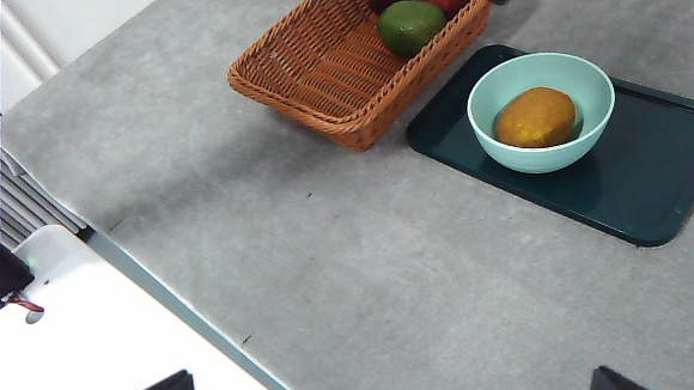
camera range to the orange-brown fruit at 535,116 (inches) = 18.0
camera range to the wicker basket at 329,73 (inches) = 24.1
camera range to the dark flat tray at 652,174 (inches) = 18.1
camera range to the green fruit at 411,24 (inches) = 21.7
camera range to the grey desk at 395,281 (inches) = 18.0
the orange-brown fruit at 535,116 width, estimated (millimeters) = 65
